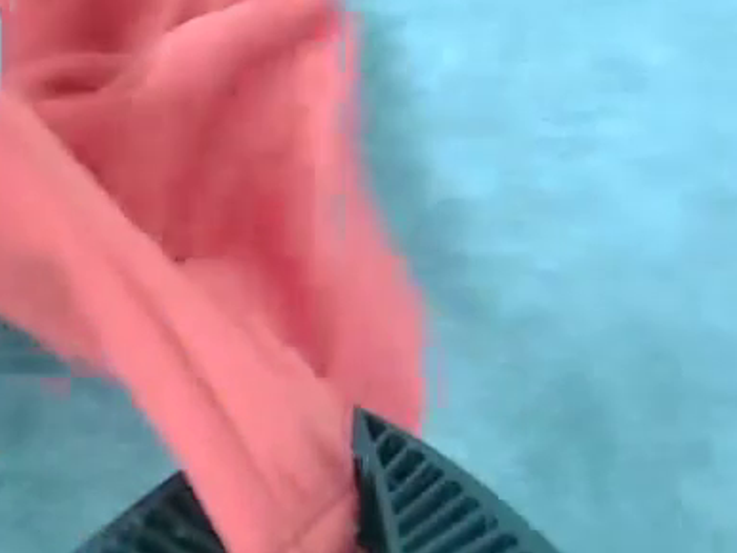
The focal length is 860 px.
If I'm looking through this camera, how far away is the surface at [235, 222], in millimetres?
The camera is separated from the surface at [235, 222] by 245 mm.
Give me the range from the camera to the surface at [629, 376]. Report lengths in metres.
In camera coordinates, the surface at [629, 376] has a depth of 0.298 m.
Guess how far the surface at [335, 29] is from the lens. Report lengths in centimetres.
The distance from the camera to the surface at [335, 29] is 25.6 cm.
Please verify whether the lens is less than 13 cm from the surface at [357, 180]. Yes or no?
No
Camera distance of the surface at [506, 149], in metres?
In camera coordinates, the surface at [506, 149] has a depth of 0.292 m.
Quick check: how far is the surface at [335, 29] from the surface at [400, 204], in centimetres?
In the real scene, the surface at [335, 29] and the surface at [400, 204] are separated by 5.9 cm, point to point.
